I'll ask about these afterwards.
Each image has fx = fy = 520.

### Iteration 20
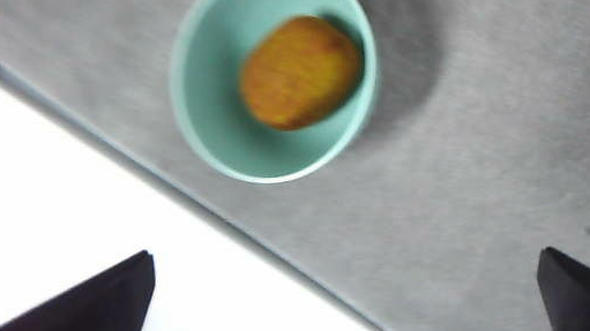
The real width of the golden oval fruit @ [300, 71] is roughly 6.9 cm.

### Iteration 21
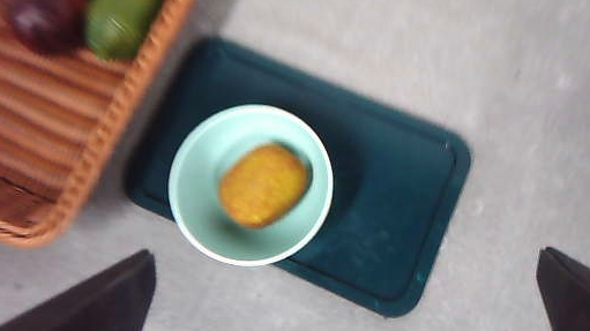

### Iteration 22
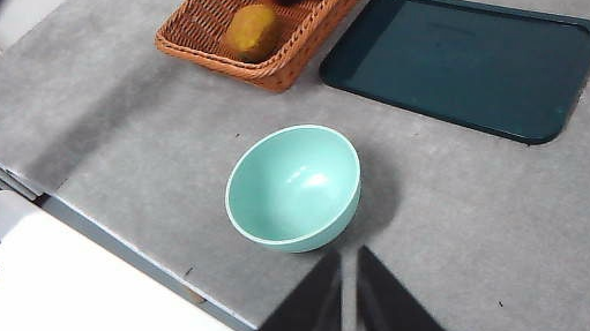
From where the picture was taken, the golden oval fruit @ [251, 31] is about 58.7 cm away.
